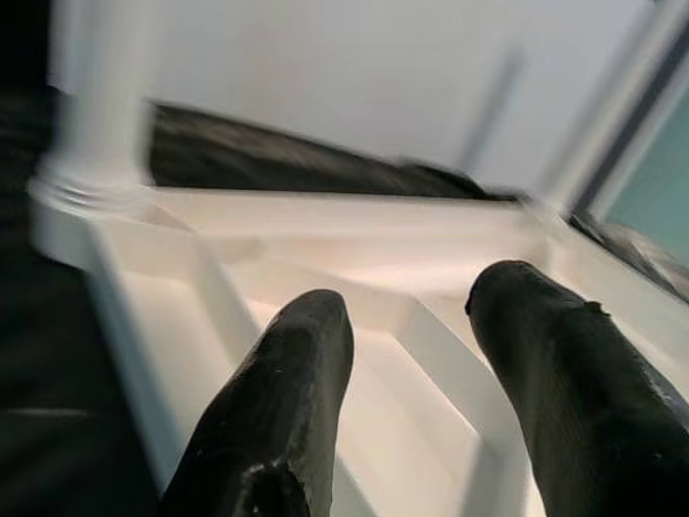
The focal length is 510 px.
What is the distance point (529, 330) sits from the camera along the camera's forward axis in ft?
0.253

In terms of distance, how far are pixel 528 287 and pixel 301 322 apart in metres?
0.040

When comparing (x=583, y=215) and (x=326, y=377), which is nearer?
(x=326, y=377)

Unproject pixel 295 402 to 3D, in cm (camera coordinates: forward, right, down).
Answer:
(6.4, -0.6, 1.8)

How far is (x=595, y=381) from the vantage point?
62 millimetres

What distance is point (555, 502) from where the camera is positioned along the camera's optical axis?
6.6cm

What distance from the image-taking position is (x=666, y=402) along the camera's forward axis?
2.28 inches

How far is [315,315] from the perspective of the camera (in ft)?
0.274

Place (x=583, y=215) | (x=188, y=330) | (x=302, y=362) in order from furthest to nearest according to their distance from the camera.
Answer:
(x=583, y=215) → (x=188, y=330) → (x=302, y=362)

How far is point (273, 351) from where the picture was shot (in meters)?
0.072

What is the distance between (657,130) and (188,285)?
793mm

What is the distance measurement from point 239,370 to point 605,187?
32.95 inches

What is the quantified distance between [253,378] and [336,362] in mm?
17

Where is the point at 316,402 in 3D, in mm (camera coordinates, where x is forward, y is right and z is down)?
(68, -4, 19)

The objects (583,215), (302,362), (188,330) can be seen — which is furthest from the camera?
(583,215)

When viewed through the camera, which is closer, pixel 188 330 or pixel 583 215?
pixel 188 330

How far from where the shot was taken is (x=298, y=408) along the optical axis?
64 mm

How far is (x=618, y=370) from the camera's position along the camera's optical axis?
2.44 inches

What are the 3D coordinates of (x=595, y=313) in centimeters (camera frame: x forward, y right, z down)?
(7.2, 3.7, 0.8)

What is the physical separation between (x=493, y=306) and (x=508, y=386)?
0.016 m

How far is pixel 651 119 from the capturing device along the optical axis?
2.440 feet

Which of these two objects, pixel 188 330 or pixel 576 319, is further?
pixel 188 330
